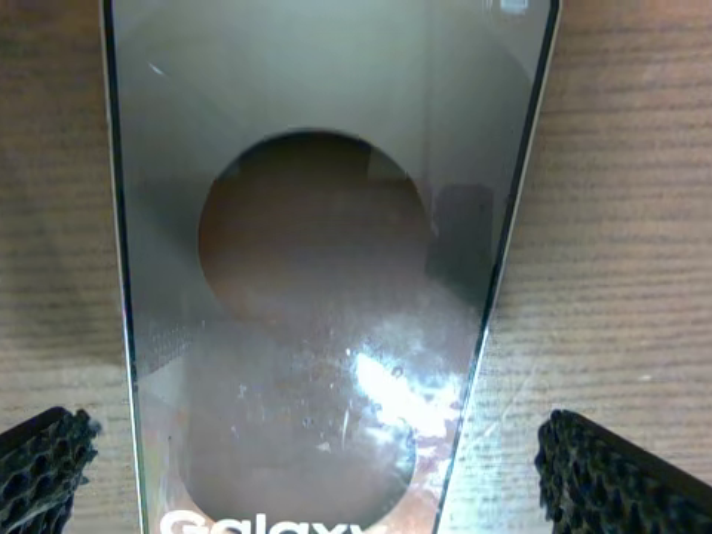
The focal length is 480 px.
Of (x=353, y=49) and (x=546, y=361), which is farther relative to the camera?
(x=546, y=361)

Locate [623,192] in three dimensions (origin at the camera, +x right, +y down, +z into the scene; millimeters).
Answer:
(59, -17, 111)

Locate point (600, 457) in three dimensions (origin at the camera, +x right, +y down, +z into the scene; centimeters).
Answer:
(4.1, 3.2, 8.4)

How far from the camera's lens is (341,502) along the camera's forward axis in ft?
0.40

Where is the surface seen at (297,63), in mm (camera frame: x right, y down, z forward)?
(-11, -38, 89)

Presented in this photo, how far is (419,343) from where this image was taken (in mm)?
112

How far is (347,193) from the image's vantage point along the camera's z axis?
98 mm

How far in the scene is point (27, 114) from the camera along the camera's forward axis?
0.293 feet

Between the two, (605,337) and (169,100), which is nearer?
(169,100)

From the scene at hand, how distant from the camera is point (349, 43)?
3.49 inches

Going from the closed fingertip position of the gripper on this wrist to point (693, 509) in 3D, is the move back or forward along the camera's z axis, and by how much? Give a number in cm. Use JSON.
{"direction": "back", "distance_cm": 2.9}

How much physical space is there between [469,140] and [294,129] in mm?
35

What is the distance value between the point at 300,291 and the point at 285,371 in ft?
0.07

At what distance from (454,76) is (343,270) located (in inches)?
1.74

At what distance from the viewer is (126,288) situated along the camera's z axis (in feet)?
0.33

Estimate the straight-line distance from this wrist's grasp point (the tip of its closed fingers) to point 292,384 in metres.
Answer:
0.02

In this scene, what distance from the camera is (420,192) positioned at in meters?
0.10

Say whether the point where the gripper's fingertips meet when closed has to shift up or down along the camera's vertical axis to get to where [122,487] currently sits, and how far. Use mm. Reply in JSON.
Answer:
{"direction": "down", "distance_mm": 26}

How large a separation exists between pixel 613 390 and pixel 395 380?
0.201 feet

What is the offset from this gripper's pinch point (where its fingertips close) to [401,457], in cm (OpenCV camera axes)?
(2.0, 1.3, 2.6)

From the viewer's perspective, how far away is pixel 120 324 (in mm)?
108

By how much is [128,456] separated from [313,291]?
2.73 inches

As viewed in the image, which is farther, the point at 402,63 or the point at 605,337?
the point at 605,337

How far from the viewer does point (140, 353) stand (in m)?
0.10

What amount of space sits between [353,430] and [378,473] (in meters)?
0.01
